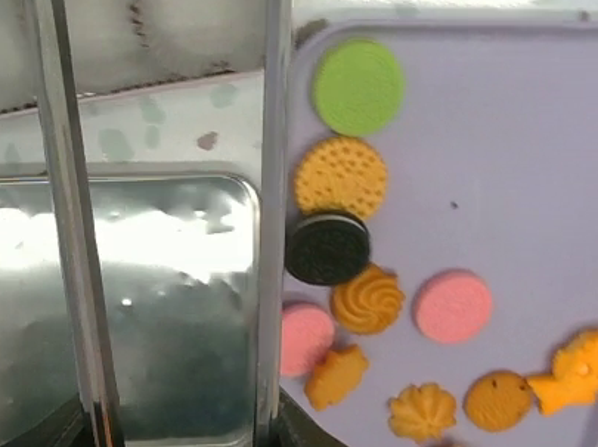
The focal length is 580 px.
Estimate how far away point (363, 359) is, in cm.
33.4
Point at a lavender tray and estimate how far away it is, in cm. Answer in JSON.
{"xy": [527, 149], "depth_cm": 30.0}
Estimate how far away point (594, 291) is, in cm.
33.4
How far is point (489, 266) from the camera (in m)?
0.325
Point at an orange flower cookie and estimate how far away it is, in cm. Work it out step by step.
Location: (337, 375)
Endpoints: (310, 402), (361, 351)
Size in the image = √((361 - 310)² + (402 - 351)²) = 72 px
Physical size ≈ 4.2 cm
Distance = focal length × physical size / size in the image = 580 × 4.2 / 72 = 33.8 cm
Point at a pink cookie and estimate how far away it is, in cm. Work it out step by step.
Location: (452, 306)
Endpoints: (425, 334), (480, 279)
Size in the image = √((480 - 425)² + (334 - 279)²) = 78 px
Physical size ≈ 4.3 cm
Distance = focal length × physical size / size in the image = 580 × 4.3 / 78 = 32.0 cm
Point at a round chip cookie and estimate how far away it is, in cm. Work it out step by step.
Location: (341, 173)
Endpoints: (296, 172), (386, 181)
Size in the image = √((386 - 296)² + (181 - 172)²) = 90 px
Physical size ≈ 4.7 cm
Distance = focal length × physical size / size in the image = 580 × 4.7 / 90 = 30.3 cm
